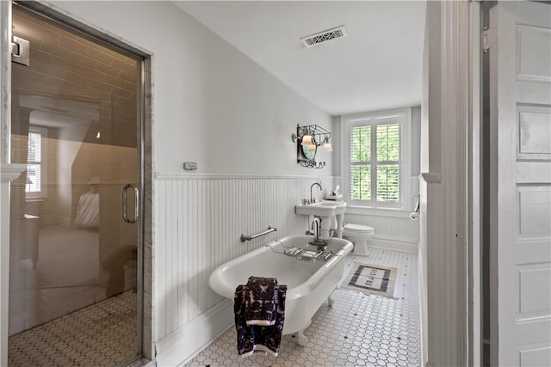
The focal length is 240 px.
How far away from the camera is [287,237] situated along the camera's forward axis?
8.96 ft

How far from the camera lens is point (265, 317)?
57.2 inches

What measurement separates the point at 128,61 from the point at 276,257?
2.04 metres

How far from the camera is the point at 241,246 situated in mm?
2271

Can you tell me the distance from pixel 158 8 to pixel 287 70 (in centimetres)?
142

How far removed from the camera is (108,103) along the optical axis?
1.74 m

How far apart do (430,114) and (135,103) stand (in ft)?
5.64

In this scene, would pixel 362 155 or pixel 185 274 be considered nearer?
pixel 185 274

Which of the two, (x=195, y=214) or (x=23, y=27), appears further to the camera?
(x=195, y=214)

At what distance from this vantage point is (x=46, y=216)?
1.71 meters

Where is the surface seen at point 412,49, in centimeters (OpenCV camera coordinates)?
(125, -122, 217)

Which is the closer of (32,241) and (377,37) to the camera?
(32,241)

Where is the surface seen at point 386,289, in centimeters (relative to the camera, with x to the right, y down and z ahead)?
(126, 120, 271)

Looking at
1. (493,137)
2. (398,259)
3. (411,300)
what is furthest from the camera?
(398,259)

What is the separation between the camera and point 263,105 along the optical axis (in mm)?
2635

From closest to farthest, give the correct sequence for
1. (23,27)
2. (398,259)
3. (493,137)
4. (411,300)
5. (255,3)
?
(493,137), (23,27), (255,3), (411,300), (398,259)

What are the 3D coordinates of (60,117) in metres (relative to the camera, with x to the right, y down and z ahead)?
(-1.52, -0.47, 1.69)

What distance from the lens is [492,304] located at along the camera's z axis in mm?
906

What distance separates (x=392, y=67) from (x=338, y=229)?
2.19m

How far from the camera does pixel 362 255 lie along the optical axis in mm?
3818

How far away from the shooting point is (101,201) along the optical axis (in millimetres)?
1887

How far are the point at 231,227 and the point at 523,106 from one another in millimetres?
1948

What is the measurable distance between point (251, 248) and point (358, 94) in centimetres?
258
